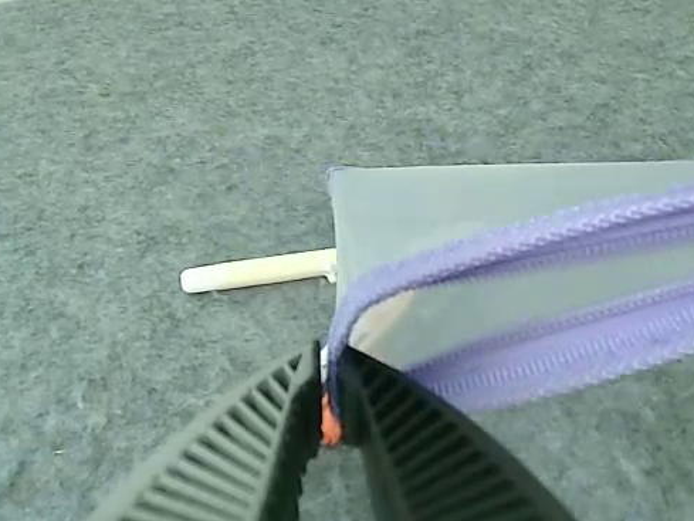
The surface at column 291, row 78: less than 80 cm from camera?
Yes

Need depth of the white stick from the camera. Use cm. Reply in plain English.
I'd say 28.4 cm.

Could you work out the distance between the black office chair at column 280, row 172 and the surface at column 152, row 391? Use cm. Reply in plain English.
This image doesn't seem to have a black office chair in it.

